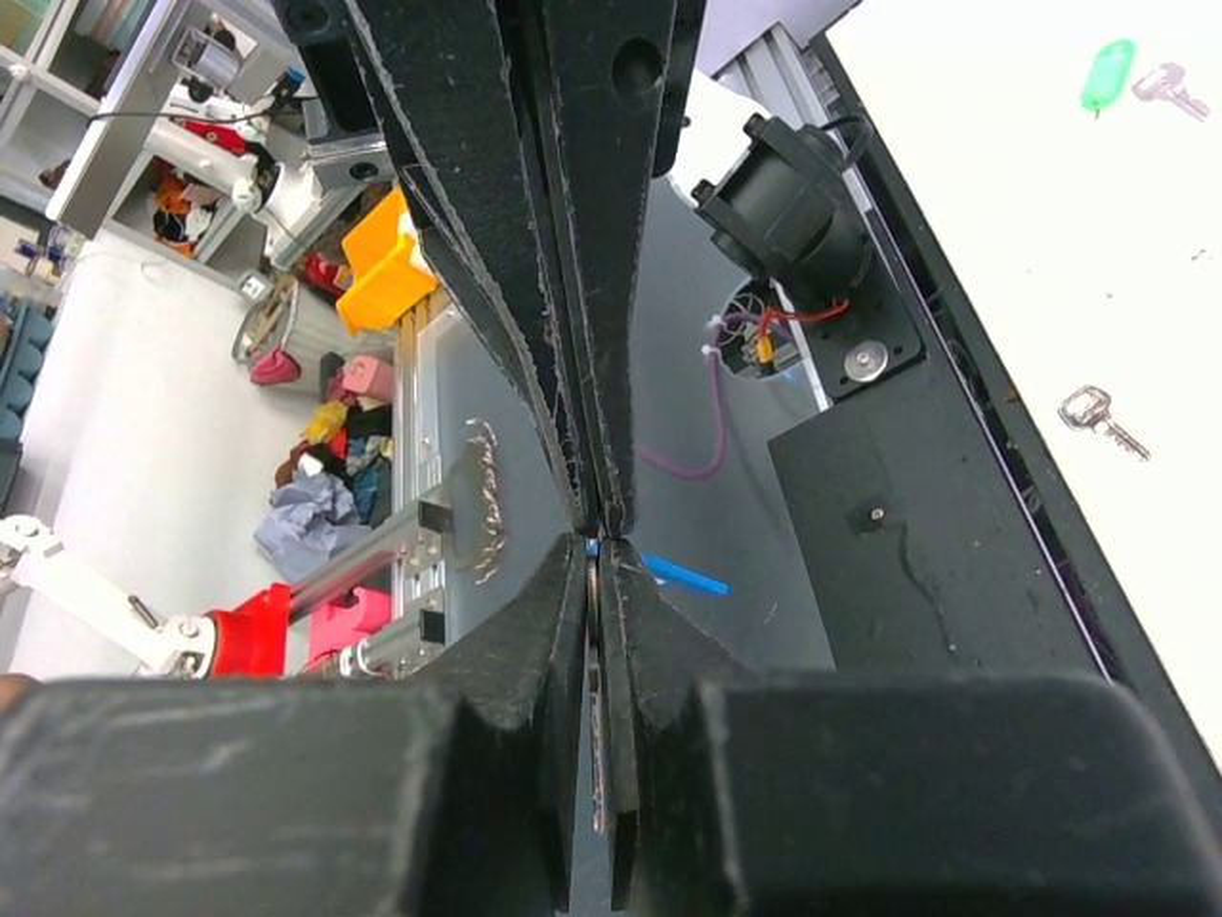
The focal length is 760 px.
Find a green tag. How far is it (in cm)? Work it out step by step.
Position in the image: (1114, 62)
Edge pixels: (1094, 112), (1121, 40)
Span in pixels = sqrt((1121 - 1094)^2 + (112 - 40)^2) = 77 px
Physical span ≈ 4.9 cm
Distance from the camera = focal length * physical span / span in pixels = 760 * 4.9 / 77 = 48.4 cm
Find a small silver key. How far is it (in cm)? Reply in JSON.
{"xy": [1089, 409], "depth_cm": 40.9}
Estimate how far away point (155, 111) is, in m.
0.778
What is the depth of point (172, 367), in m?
2.480
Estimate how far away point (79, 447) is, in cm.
213.4
